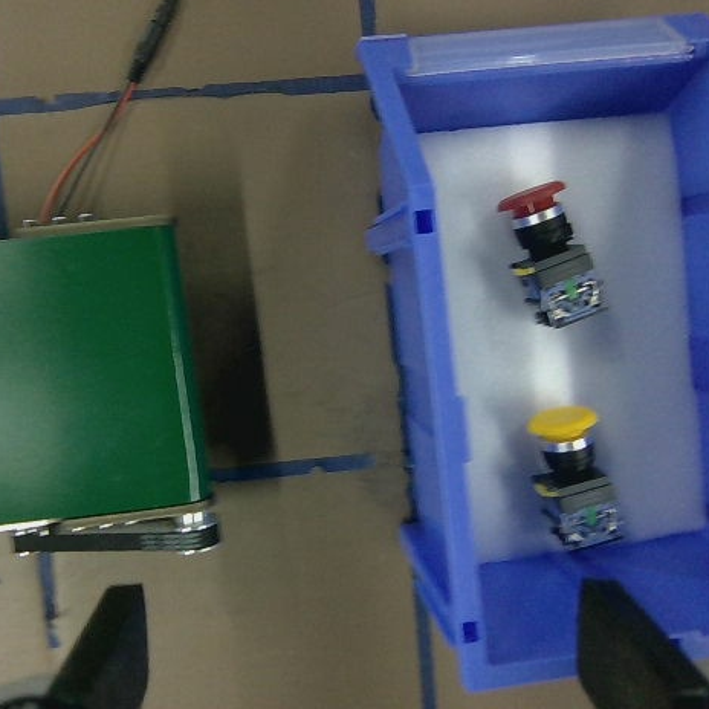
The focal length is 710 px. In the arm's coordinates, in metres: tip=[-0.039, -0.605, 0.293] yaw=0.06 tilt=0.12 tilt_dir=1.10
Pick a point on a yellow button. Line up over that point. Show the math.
Yellow button: pixel (569, 422)
Where the gripper would land: (298, 429)
Gap right in the picture ≈ 0.150 m
Gap up in the picture ≈ 0.008 m
Picture right, in the arm's axes = (cos(yaw), sin(yaw)) = (cos(0.06), sin(0.06)) = (0.998, 0.060)
Picture up, in the arm's axes = (-sin(yaw), cos(yaw)) = (-0.060, 0.998)
Move = gap right × picture right + gap up × picture up = 0.150 × (0.998, 0.060) + 0.008 × (-0.060, 0.998) = (0.149, 0.017) m
Target = tip + move = (-0.039, -0.605) + (0.149, 0.017) = (0.110, -0.588) m
Distance to move = √(0.149² + 0.017²) = 0.150 m
Lined up already (within 0.02 m)? 0.150 ≥ 0.02, so no
